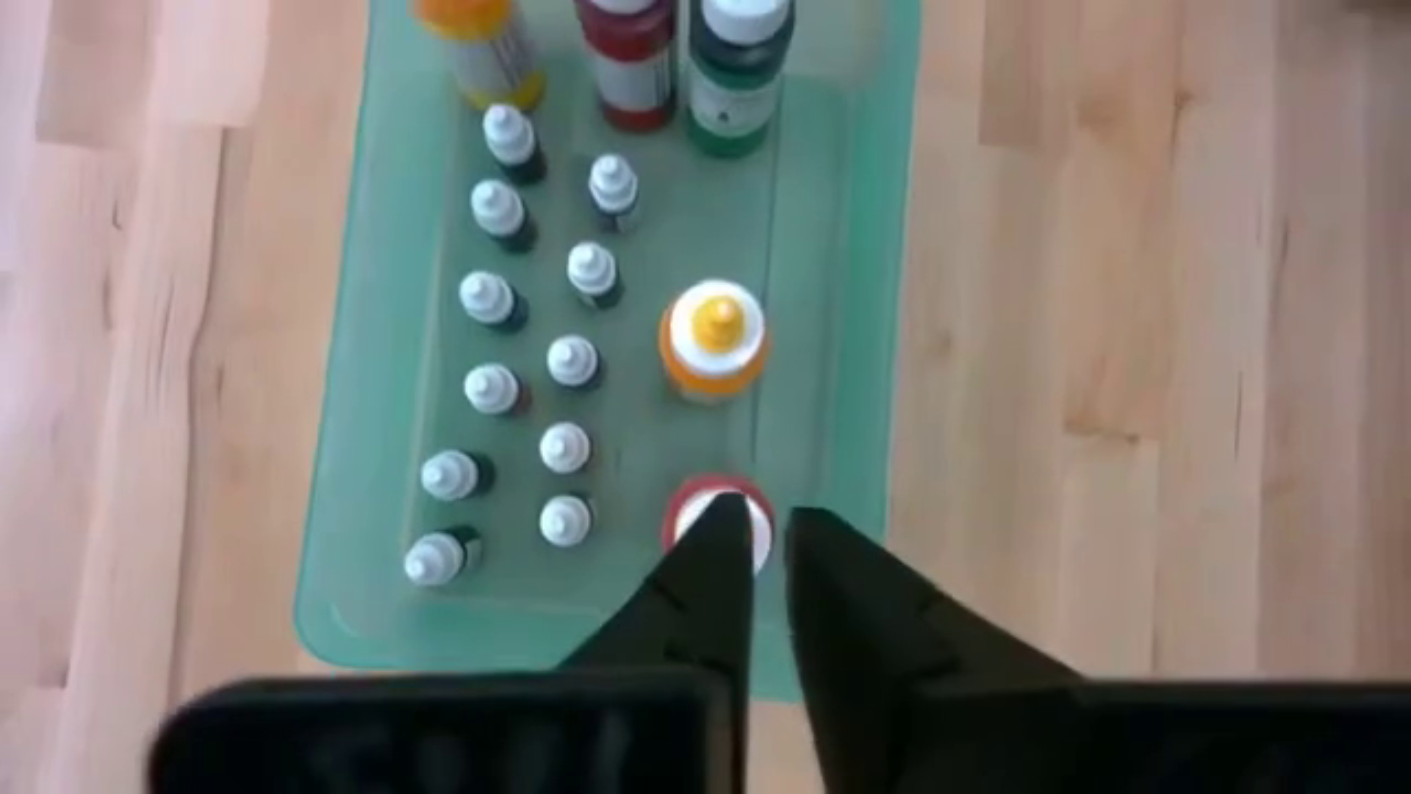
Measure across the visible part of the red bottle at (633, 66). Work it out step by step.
Real size ≈ 3.0 cm
Edges: (591, 66), (675, 66)
Apparent size = 675 - 591 = 84 px
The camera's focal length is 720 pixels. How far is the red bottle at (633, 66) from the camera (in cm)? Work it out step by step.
Distance = focal length × real size / apparent size = 720 × 3.0 / 84 = 25.7 cm
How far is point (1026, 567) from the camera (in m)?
0.300
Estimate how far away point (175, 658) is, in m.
0.281
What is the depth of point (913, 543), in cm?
29.9
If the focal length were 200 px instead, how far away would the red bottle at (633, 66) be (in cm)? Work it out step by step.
Distance = focal length × real size / apparent size = 200 × 3.0 / 84 = 7.1 cm
